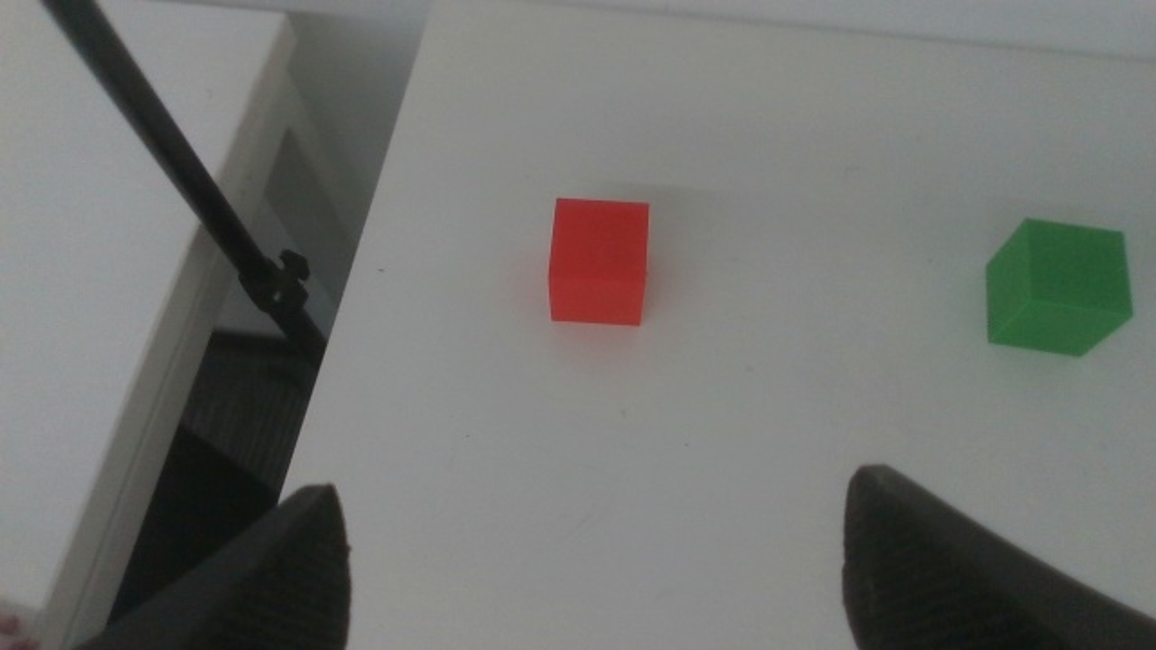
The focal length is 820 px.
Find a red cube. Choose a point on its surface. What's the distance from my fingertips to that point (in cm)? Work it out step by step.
Where the fingertips would meet: pixel (612, 525), depth ≈ 11.9 cm
Red cube: pixel (596, 262), depth ≈ 41.4 cm
Ahead = object depth - fingertip depth = 41.4 - 11.9 = 29.5 cm
Right of the fingertips ≈ 0.1 cm
Down from the fingertips ≈ -6.2 cm
Distance = √(ahead² + right² + down²) = √(29.5² + 0.1² + (-6.2)²) = 30.1 cm
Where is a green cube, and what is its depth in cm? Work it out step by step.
Position in the image: (1057, 286)
Edges: (1050, 353), (1070, 224)
Size in pixels = √((1070 - 1050)² + (353 - 224)²) = 131 px
Actual size ≈ 7.0 cm
Distance from the camera = focal length · actual size / size in pixels = 820 · 7.0 / 131 = 43.8 cm
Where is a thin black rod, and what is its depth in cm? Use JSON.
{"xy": [183, 165], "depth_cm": 40.8}
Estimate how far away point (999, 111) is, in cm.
52.2
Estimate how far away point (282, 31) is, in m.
0.557
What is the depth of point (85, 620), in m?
0.407
